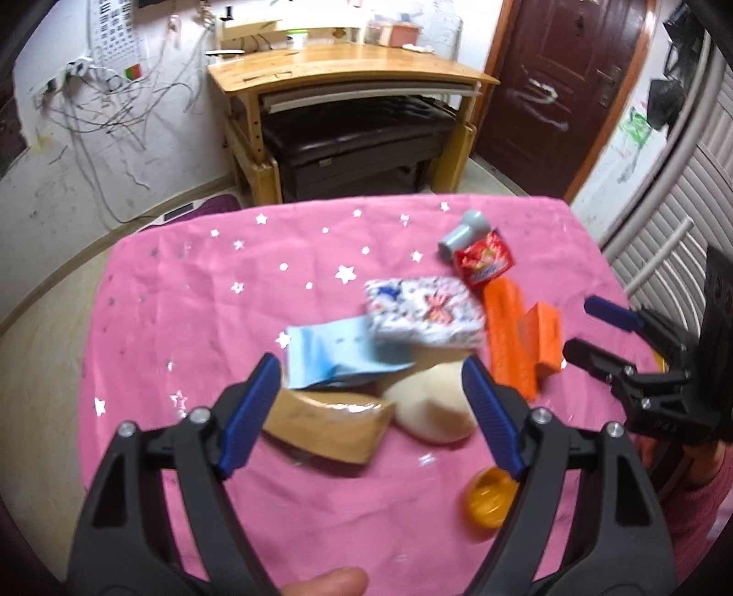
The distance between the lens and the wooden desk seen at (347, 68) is 66 cm.
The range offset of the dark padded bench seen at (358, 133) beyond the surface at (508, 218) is 63 cm.
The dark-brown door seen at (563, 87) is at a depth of 101 cm.
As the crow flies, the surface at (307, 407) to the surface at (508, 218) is 28 cm.
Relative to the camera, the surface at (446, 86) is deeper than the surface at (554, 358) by 72 cm.
